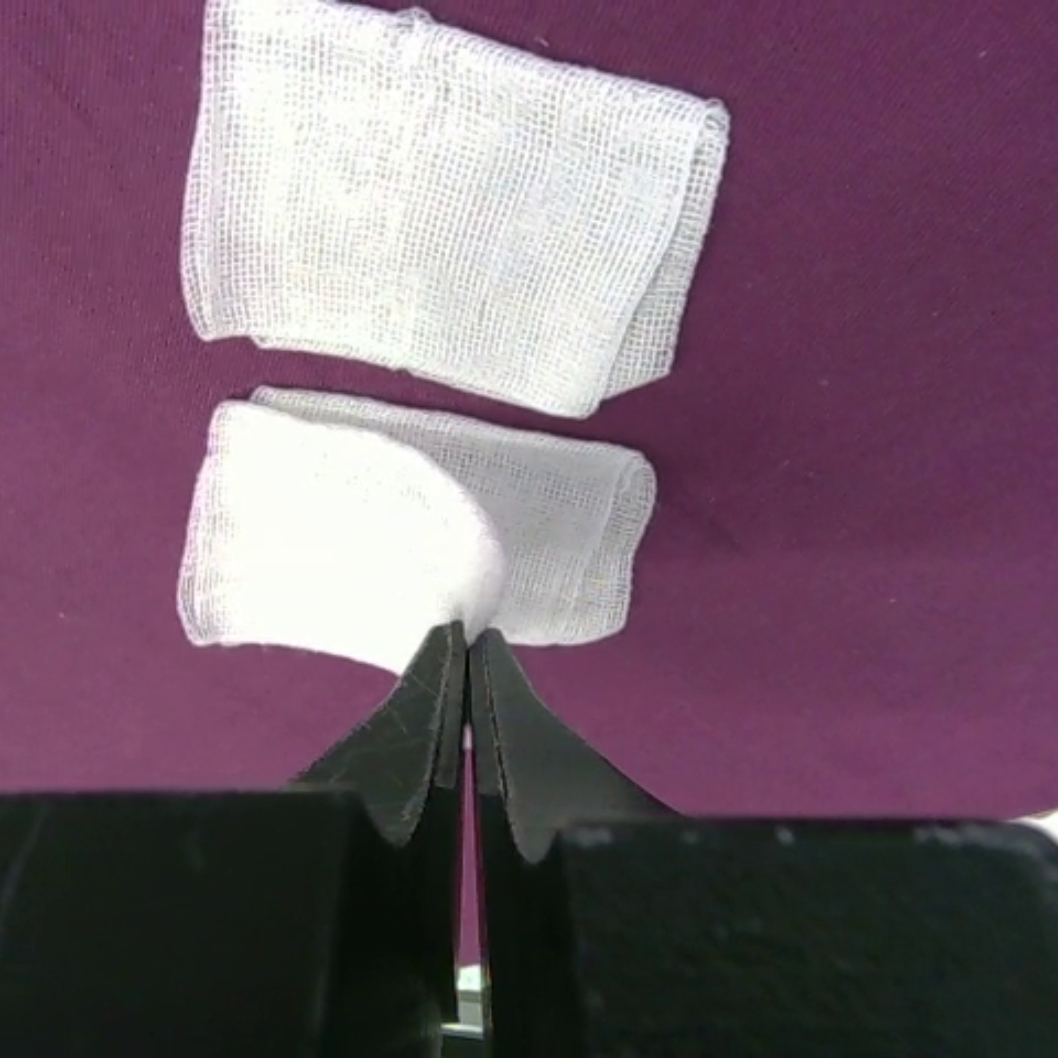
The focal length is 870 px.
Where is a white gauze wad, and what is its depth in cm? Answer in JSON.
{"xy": [450, 208], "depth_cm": 11.7}
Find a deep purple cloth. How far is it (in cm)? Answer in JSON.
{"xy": [895, 616], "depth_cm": 16.0}
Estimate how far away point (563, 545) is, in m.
0.155
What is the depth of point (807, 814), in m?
0.212
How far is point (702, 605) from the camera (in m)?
0.164
